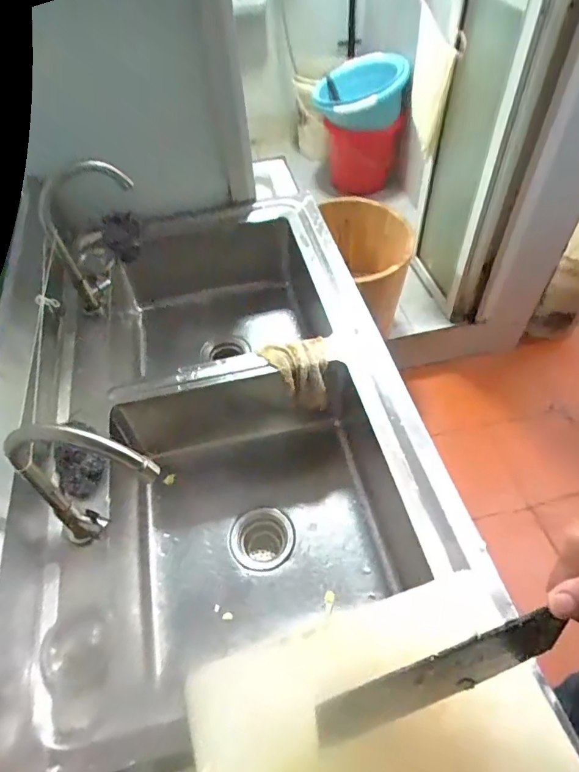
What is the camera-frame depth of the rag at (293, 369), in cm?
78.8
